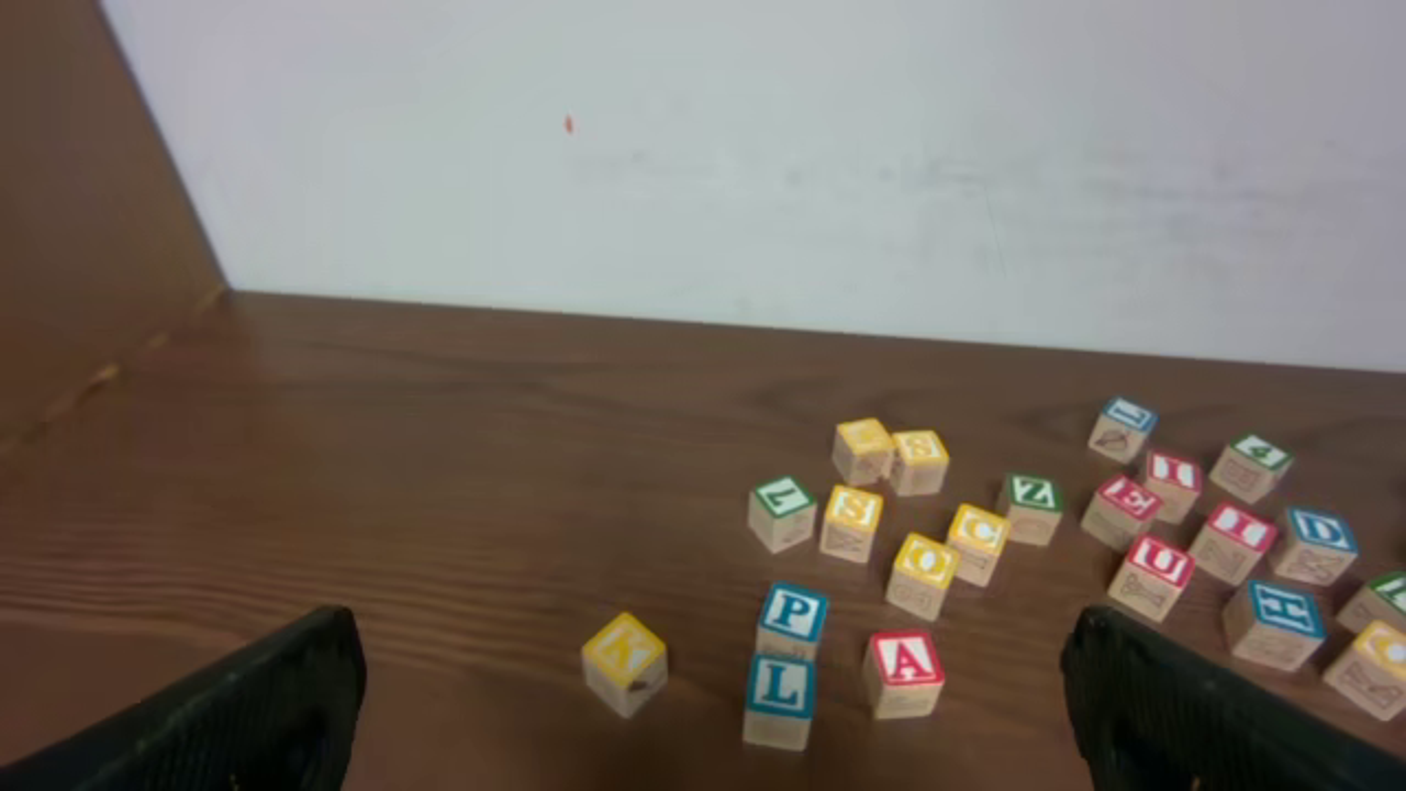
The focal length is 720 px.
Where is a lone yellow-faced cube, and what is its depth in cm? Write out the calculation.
Position in the image: (627, 658)
Edges: (596, 634), (655, 693)
Size in the image = √((655 - 596)² + (693 - 634)²) = 83 px
Physical size ≈ 4.1 cm
Depth = focal length × physical size / size in the image = 720 × 4.1 / 83 = 35.6 cm
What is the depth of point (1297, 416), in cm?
54.3
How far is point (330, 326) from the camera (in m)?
0.620
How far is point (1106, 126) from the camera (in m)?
0.504
